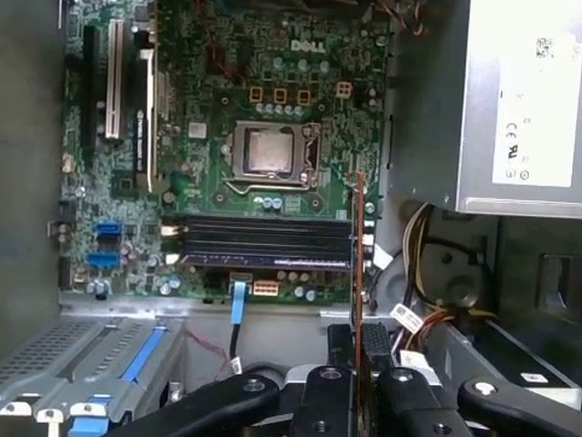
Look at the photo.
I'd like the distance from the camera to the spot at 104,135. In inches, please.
14.4 inches

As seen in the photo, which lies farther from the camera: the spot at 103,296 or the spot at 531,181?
The spot at 103,296

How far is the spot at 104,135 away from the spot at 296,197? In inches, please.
6.0 inches

